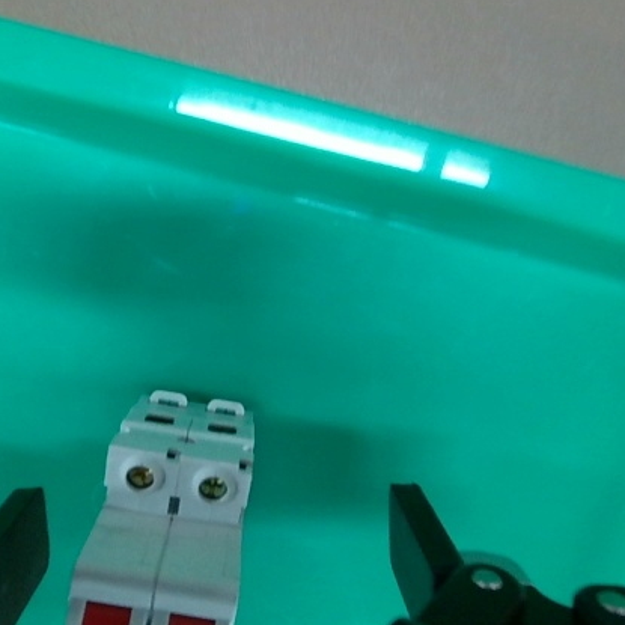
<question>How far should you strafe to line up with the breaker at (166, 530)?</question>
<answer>For the breaker at (166, 530): 1.1cm left.</answer>
